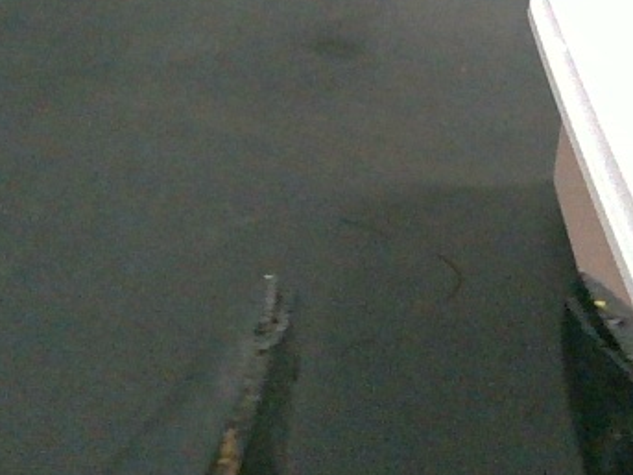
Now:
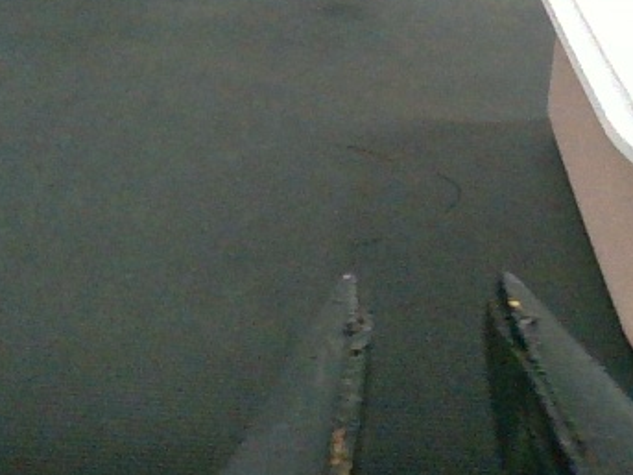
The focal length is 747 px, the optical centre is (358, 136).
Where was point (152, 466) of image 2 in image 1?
out of view
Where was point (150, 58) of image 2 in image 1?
[129, 105]
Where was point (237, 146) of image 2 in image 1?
[220, 219]
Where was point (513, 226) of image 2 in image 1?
[517, 321]
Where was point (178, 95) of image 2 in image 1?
[158, 152]
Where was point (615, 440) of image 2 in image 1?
on the gripper
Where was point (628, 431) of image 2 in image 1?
on the gripper
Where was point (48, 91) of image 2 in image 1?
[20, 149]
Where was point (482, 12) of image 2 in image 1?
[482, 45]
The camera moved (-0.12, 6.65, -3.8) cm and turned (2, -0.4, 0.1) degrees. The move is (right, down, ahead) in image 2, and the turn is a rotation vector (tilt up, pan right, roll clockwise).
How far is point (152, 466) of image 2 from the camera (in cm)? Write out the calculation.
Match in image 1: out of view, so can't triangulate
Estimated depth ~ 33.8 cm
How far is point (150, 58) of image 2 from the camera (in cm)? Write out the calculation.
Match in image 1: (129, 105)
Lens distortion: small
Corrected for the turn = (129, 105) rotated by (-2, 0.4, -0.1) degrees = (135, 132)
Disparity in y = 132 - 58 = 74 px
Pixels from centre = 132 - 136 = -4 px
Depth = (focal length * move down - pixels from centre * move ahead) / disparity = (747 * 6.65 - (-4) * (-3.8)) / 74 = (4967.55 - 15.2) / 74 = 4952.35 / 74 = 66.9 cm
